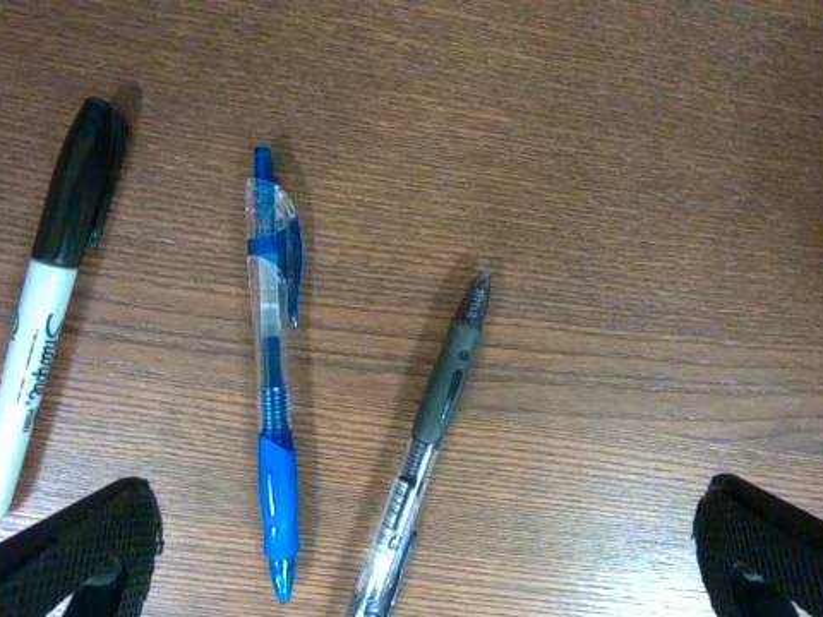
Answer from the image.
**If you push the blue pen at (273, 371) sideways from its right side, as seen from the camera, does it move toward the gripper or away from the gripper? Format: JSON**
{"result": "away from the gripper"}

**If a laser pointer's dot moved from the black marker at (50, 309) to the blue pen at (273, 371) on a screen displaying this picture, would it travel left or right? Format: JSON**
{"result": "right"}

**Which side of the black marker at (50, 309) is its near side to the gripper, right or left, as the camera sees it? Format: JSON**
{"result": "right"}

